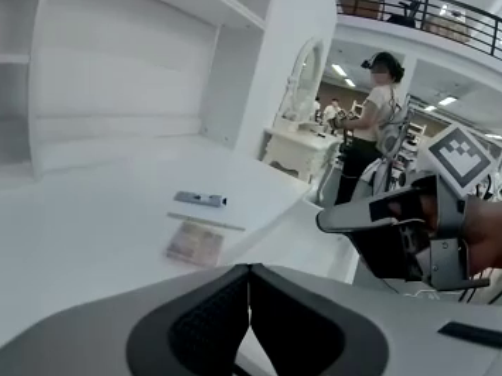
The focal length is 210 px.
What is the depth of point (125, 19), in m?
0.560
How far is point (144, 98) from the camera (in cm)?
74.0
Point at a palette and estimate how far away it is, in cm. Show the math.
Location: (197, 246)
Edges: (172, 236), (220, 254)
Apparent size = √((220 - 172)² + (254 - 236)²) = 51 px
Physical size ≈ 8.8 cm
Distance from the camera = focal length × physical size / apparent size = 210 × 8.8 / 51 = 36.2 cm
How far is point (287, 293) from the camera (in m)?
0.073
